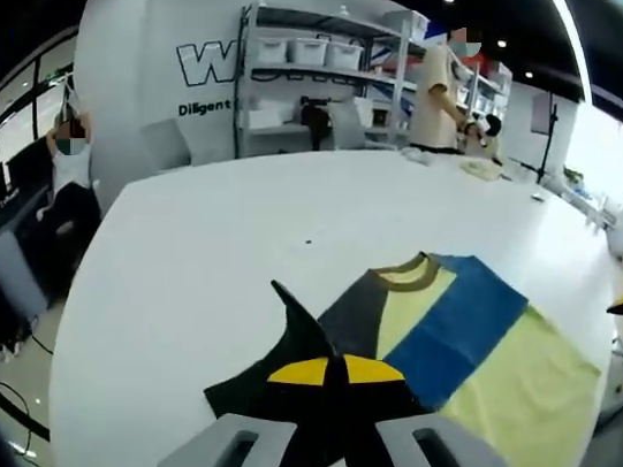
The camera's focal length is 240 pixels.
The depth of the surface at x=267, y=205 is 21.4 inches.
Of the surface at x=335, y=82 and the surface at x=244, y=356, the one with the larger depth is the surface at x=335, y=82.
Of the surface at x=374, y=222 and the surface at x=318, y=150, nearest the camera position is the surface at x=374, y=222.
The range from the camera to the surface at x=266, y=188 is 24.8 inches.
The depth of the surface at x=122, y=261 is 14.1 inches.
